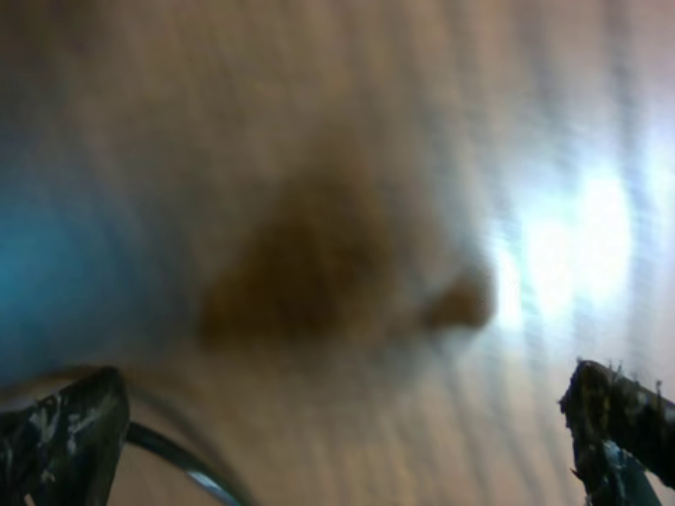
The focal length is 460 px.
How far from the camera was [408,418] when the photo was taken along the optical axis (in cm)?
12.3

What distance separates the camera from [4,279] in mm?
107

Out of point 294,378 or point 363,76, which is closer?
point 363,76

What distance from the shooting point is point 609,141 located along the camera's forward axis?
0.339 feet

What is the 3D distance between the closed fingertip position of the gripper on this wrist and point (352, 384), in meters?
0.03

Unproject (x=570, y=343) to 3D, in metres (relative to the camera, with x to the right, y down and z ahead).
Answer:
(0.061, 0.024, 0.118)

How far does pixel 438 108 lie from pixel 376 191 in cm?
2.3

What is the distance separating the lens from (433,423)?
4.89 inches

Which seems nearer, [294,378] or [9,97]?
[9,97]

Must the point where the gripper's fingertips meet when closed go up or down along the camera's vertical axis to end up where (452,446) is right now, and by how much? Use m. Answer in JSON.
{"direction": "down", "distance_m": 0.019}

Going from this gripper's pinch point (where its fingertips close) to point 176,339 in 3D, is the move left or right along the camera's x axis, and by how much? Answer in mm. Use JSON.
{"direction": "left", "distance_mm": 40}

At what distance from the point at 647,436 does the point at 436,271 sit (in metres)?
0.05

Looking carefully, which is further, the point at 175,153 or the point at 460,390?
the point at 460,390

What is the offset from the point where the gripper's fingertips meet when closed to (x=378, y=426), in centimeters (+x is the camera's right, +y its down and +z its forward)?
(1.1, 1.3, 2.9)

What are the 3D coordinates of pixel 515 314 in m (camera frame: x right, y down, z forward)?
(0.045, 0.015, 0.115)

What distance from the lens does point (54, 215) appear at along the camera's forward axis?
0.339 ft

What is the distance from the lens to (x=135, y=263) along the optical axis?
0.11 meters

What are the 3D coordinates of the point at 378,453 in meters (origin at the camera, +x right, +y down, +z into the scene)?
(0.012, 0.056, 0.126)

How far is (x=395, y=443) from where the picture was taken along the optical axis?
126 millimetres

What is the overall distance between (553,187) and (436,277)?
0.03 meters

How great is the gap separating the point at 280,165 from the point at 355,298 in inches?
1.45

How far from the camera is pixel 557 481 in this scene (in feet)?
0.43

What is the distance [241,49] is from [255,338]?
67 mm

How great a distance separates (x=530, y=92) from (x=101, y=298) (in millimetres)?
110

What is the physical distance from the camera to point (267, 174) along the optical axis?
10.3 centimetres
